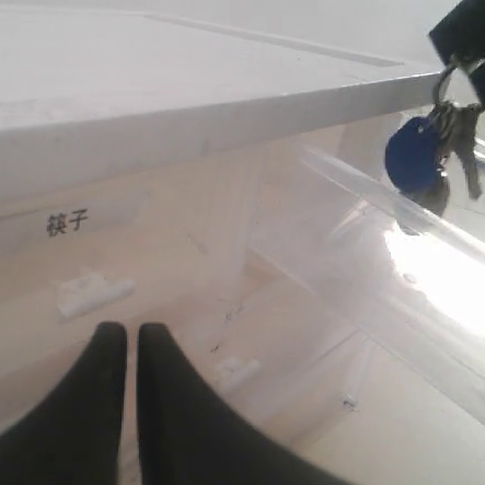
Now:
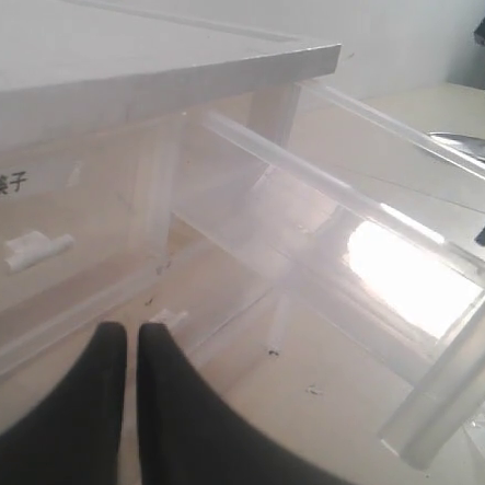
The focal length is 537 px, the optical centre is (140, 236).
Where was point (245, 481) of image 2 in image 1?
on the gripper
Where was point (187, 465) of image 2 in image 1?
on the gripper
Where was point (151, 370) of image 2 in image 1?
on the gripper
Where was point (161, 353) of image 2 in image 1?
on the gripper
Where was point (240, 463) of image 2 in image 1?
on the gripper
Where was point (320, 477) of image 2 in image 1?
on the gripper
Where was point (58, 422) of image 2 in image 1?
on the gripper
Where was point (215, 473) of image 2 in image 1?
on the gripper
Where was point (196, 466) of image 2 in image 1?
on the gripper
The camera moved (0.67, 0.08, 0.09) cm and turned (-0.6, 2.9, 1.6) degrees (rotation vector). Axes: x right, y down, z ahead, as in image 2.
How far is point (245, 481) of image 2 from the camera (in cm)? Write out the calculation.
In image 1: it moves with the camera, so can't triangulate
Depth ≈ 5.6 cm
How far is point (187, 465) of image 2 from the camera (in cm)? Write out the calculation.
In image 1: it moves with the camera, so can't triangulate
Depth ≈ 6.2 cm
